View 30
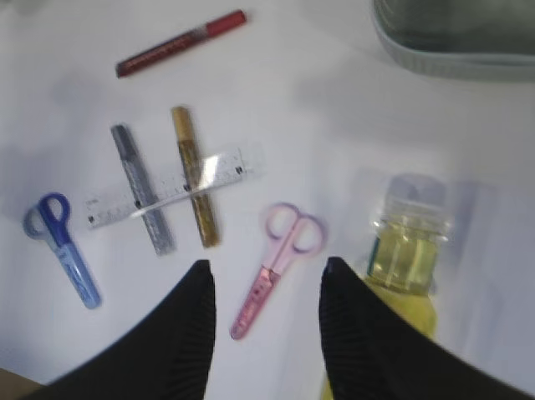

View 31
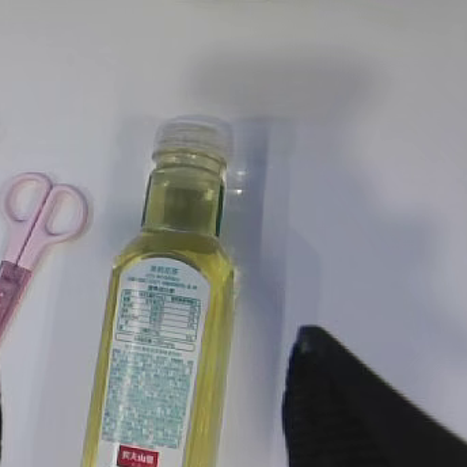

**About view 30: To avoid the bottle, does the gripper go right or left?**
left

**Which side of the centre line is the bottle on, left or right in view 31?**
left

